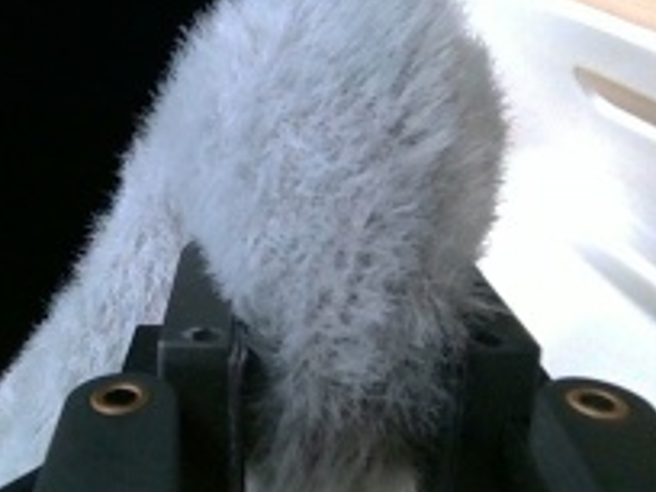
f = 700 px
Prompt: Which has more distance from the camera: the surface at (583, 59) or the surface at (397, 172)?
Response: The surface at (583, 59).

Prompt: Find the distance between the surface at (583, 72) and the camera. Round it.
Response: Approx. 19 centimetres.

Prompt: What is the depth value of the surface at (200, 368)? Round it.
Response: Approx. 7 centimetres.

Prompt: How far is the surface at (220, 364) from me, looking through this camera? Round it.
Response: Approx. 7 centimetres.

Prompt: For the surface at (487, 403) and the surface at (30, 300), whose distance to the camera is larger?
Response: The surface at (30, 300).

